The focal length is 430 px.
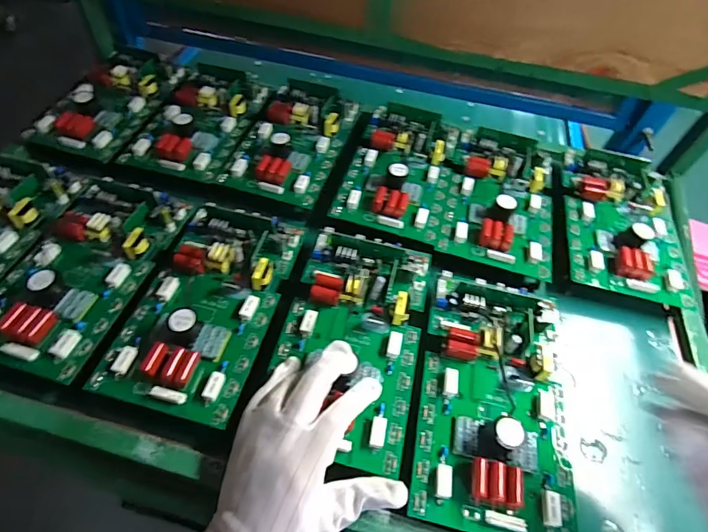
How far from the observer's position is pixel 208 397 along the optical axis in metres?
0.344

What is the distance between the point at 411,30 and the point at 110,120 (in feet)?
1.325

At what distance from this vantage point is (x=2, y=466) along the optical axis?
1.053 m

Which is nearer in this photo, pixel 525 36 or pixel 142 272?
pixel 142 272

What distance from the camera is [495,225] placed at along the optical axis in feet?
1.571

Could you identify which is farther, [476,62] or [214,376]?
[476,62]

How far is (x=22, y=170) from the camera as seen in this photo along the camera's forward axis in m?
0.475

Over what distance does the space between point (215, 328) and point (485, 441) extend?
0.250 m

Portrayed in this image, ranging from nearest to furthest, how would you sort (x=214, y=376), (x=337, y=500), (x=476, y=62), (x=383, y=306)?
(x=337, y=500) → (x=214, y=376) → (x=383, y=306) → (x=476, y=62)

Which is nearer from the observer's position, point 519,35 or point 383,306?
point 383,306

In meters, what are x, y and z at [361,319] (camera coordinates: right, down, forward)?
(0.006, 0.051, 0.412)

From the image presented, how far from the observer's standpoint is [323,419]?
1.037 ft

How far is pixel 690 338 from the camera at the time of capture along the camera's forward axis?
1.499 feet

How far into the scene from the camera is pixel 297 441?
305 millimetres

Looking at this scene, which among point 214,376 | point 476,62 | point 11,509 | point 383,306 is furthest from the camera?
point 11,509

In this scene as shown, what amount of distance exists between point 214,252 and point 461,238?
0.265 meters

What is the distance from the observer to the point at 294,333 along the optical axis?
1.295ft

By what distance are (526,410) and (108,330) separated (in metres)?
0.380

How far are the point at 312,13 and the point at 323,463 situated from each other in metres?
0.692

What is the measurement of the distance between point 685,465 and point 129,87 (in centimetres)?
70.7

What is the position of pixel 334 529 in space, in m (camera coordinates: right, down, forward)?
(-0.014, 0.188, 0.307)

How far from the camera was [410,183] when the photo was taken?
20.84 inches

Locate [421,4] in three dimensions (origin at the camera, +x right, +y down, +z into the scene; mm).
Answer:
(78, -307, 504)
